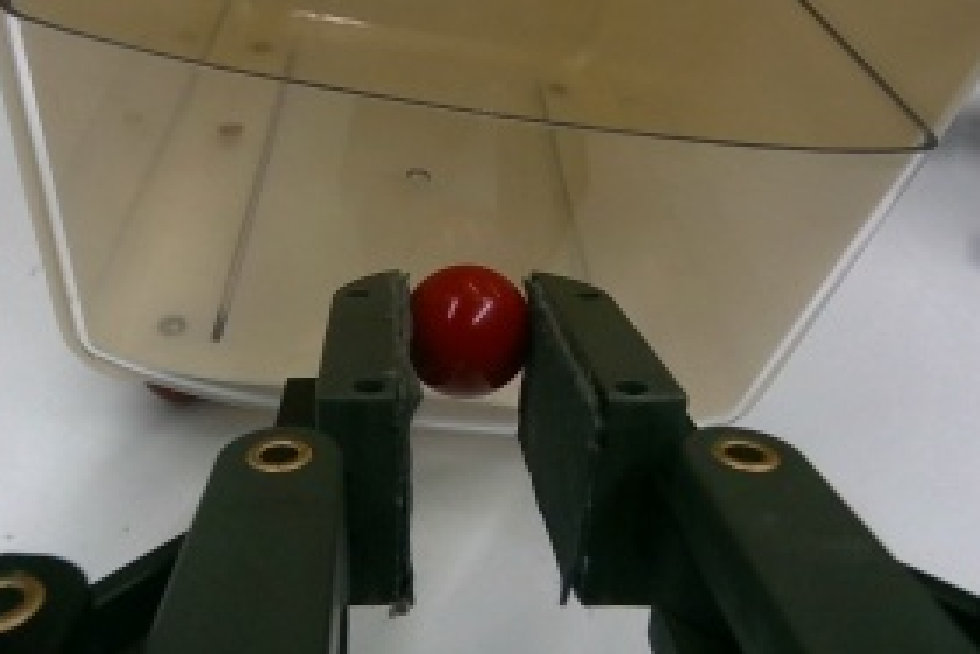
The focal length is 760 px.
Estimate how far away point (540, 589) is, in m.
0.137
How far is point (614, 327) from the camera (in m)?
0.094
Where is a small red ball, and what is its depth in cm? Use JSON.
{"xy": [467, 302], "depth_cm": 10.3}
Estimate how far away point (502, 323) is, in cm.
10.4
